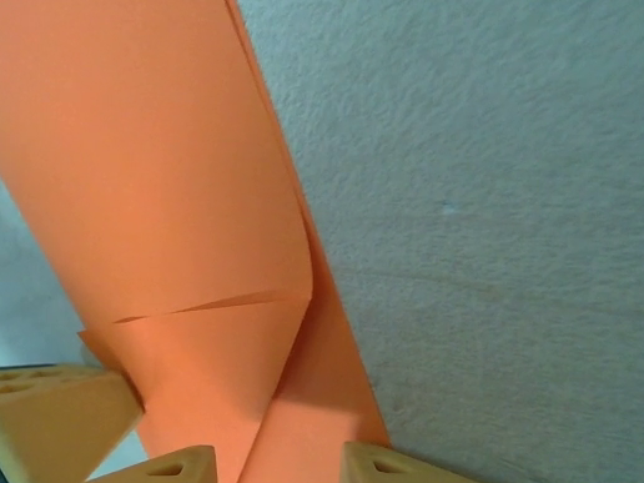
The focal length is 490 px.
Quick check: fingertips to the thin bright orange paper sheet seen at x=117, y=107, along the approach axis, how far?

Approx. 3.2 cm

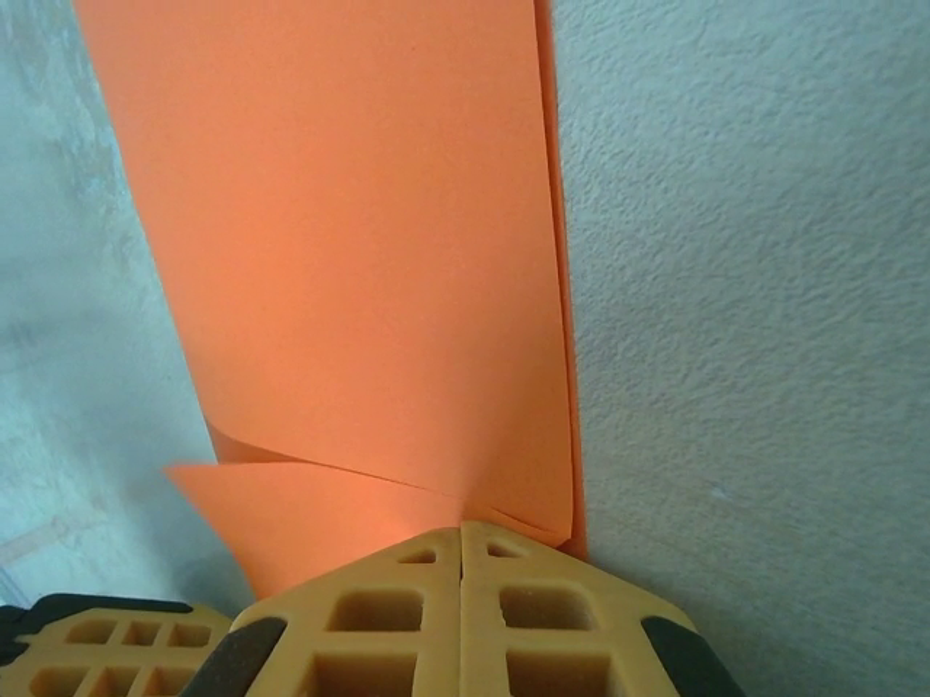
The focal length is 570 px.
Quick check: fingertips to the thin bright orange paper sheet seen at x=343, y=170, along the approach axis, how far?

Approx. 1.7 cm

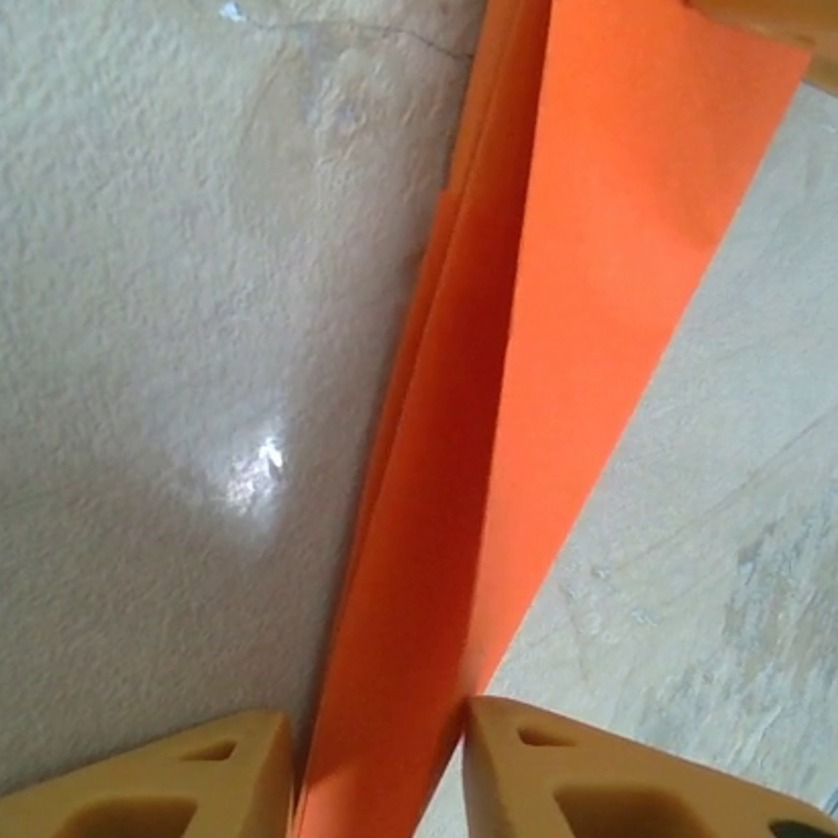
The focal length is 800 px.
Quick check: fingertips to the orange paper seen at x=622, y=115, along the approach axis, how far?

Approx. 3.0 cm

